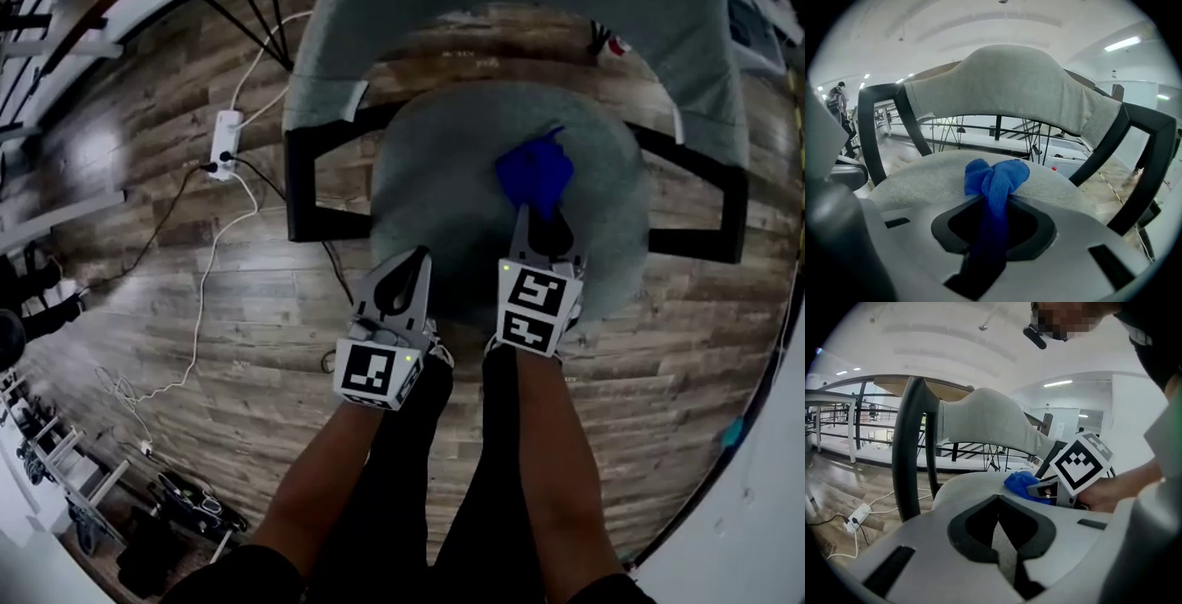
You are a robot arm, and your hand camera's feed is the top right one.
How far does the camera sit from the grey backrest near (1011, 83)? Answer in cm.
approximately 23.6 cm
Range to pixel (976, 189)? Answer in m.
approximately 0.116 m
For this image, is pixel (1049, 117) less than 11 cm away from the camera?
no
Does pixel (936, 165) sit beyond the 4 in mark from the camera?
yes
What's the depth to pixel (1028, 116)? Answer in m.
approximately 0.259 m
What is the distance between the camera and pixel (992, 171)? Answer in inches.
approximately 4.5 in
